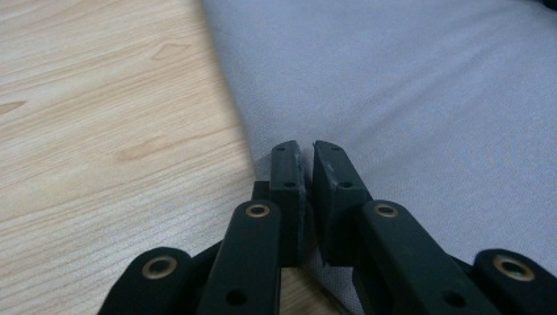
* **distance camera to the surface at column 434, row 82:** 13.8 cm
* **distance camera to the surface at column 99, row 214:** 11.0 cm
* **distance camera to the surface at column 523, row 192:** 10.1 cm
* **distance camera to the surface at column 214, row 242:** 10.4 cm
